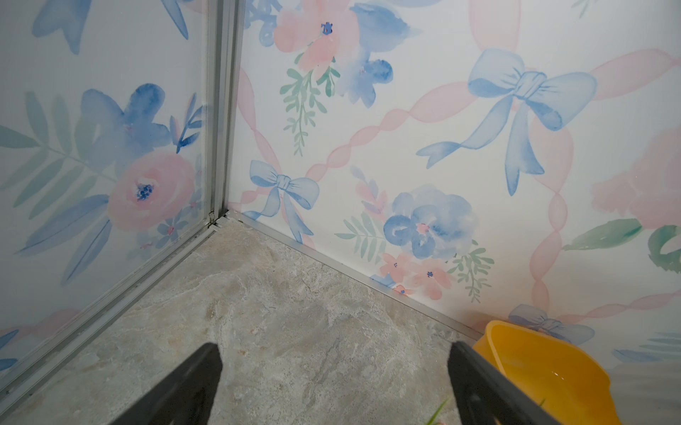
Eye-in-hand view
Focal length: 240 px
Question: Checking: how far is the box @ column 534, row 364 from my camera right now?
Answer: From where the picture was taken, the box @ column 534, row 364 is about 0.452 metres away.

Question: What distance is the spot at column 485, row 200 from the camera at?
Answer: The distance between the lens and the spot at column 485, row 200 is 0.374 metres.

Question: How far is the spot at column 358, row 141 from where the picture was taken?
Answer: The spot at column 358, row 141 lies at roughly 0.380 metres from the camera.

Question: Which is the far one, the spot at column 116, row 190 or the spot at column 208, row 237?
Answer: From the camera's viewpoint, the farther of the spot at column 116, row 190 and the spot at column 208, row 237 is the spot at column 208, row 237.

